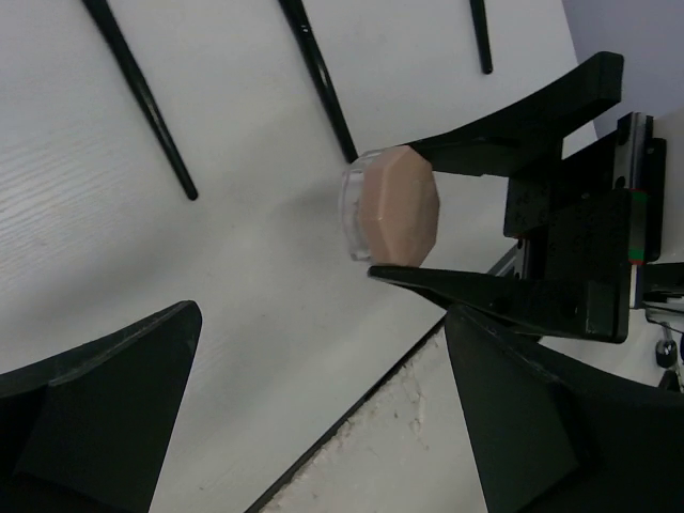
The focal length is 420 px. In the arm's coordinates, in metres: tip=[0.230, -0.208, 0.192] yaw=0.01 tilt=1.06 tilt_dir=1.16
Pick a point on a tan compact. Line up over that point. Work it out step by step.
Tan compact: at (388, 195)
Where the gripper would land: (183, 294)
Error right in the image ~ 0.054 m
Error up in the image ~ 0.052 m
Image right, in the arm's axes = (cos(yaw), sin(yaw)) = (cos(0.01), sin(0.01)) = (1.000, 0.010)
Image up, in the arm's axes = (-sin(yaw), cos(yaw)) = (-0.010, 1.000)
Move = error right * image right + error up * image up = 0.054 * (1.000, 0.010) + 0.052 * (-0.010, 1.000) = (0.053, 0.053) m
New position = tip + move = (0.230, -0.208) + (0.053, 0.053) = (0.283, -0.155) m
Length of the move = sqrt(0.053**2 + 0.053**2) = 0.075 m
Already lined up (within 0.02 m)? 0.075 >= 0.02, so no
